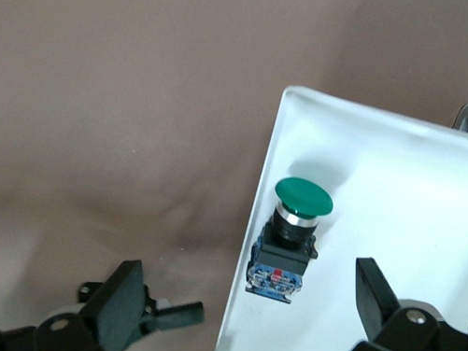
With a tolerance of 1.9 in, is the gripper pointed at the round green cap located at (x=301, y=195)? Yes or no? yes
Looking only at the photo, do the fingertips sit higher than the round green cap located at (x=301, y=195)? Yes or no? No.
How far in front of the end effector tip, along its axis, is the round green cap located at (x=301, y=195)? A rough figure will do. Close to 7 cm.
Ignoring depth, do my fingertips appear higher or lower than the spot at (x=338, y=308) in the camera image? In the camera image, the fingertips appear higher than the spot at (x=338, y=308).
